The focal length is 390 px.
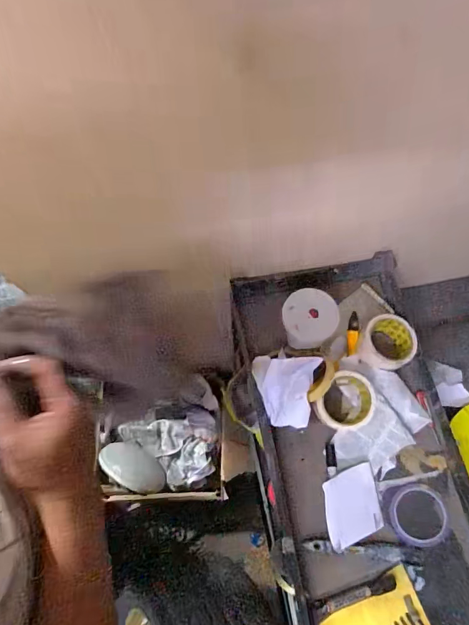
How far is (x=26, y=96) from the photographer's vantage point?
46.1 cm

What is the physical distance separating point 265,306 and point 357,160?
296 mm

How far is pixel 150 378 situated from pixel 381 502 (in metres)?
0.717

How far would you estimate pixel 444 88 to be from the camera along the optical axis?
543 millimetres

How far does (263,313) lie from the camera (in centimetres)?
77.8

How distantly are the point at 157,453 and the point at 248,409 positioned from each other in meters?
0.394

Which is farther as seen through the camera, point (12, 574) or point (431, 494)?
point (431, 494)

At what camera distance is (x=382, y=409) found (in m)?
0.634

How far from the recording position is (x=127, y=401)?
1112 millimetres

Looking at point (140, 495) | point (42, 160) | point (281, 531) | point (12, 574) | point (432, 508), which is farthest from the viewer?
point (140, 495)

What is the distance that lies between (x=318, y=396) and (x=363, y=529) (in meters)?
0.219

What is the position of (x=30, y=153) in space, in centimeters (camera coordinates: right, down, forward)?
(-23.4, -17.5, 50.9)

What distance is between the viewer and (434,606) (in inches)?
19.77

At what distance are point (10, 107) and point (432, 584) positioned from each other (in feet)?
2.689

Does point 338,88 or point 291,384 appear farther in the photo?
point 291,384

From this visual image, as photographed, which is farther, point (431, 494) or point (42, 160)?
point (431, 494)

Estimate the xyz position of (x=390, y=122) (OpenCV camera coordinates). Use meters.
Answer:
(0.217, -0.251, 0.570)

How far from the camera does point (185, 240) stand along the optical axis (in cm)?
67.3

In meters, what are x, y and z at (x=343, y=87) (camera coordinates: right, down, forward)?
(0.137, -0.266, 0.521)

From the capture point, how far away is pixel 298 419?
0.605 metres

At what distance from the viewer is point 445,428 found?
2.019 feet

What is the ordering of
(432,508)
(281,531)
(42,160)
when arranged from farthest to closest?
(281,531), (432,508), (42,160)

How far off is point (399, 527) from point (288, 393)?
278 mm
